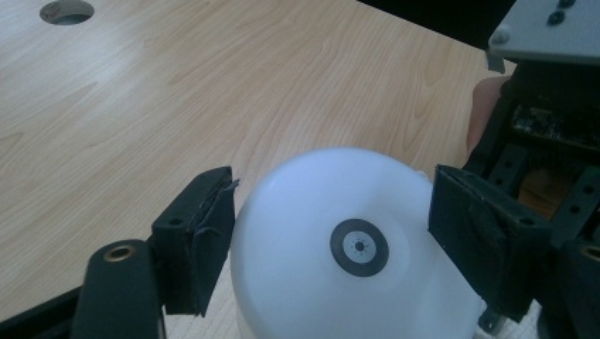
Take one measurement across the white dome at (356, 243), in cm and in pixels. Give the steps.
Physical size ≈ 5.8 cm
Opposite edges: (232, 243), (436, 243)
Size in the image = 436 − 232 = 204 px
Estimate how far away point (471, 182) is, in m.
0.080
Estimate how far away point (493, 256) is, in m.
0.067
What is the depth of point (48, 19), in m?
0.317
